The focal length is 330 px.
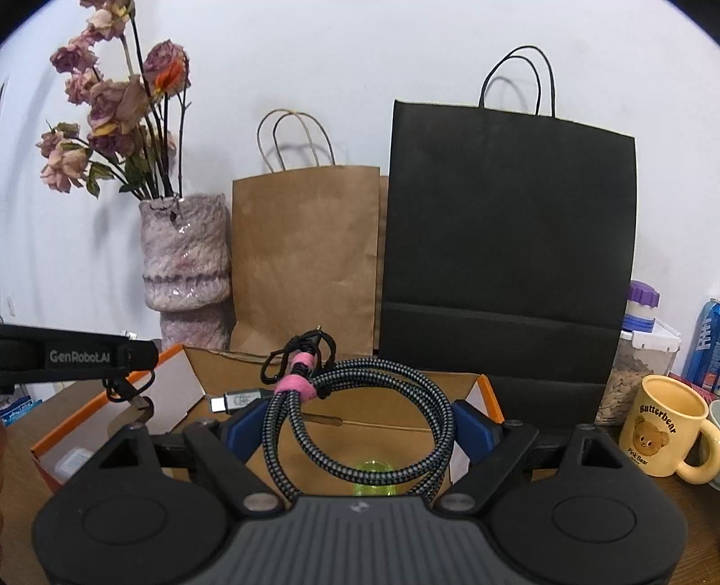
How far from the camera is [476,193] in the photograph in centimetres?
27.5

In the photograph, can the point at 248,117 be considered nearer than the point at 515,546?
No

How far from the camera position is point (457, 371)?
0.324m

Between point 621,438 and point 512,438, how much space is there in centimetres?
32.9

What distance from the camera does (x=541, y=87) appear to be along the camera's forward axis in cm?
30.0

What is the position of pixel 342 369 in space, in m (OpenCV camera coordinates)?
(-0.009, 0.021, 0.156)

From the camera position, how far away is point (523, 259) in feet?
0.916

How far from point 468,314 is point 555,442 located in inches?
9.31

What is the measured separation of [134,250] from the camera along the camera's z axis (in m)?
0.529

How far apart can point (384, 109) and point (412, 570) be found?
1.468ft

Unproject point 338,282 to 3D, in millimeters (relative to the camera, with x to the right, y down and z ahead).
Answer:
(-26, -48, 373)

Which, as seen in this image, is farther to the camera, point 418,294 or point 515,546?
point 418,294

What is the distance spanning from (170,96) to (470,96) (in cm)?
35.1

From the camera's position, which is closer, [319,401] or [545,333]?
[545,333]

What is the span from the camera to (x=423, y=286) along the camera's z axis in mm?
311

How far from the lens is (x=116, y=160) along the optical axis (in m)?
0.352

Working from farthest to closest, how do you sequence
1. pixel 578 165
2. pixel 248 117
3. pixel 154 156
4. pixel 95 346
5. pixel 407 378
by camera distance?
pixel 248 117
pixel 154 156
pixel 578 165
pixel 407 378
pixel 95 346

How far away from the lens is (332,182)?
1.156ft

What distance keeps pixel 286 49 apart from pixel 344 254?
0.334 m

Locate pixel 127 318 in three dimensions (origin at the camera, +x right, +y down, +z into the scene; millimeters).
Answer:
(-499, -14, 589)

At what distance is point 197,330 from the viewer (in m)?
0.416

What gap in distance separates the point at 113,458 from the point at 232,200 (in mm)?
419

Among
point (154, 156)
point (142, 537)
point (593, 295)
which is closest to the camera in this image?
point (142, 537)
